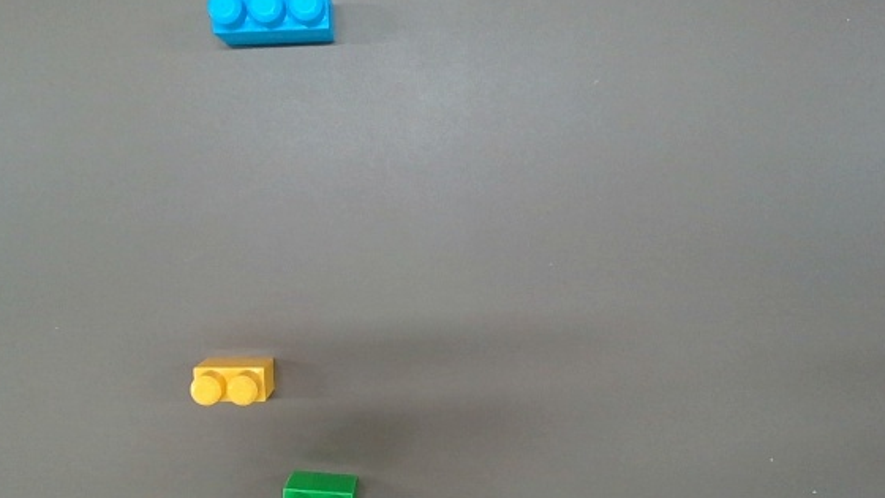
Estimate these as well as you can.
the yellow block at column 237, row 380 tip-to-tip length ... 6.8 cm
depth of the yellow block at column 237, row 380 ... 51.8 cm
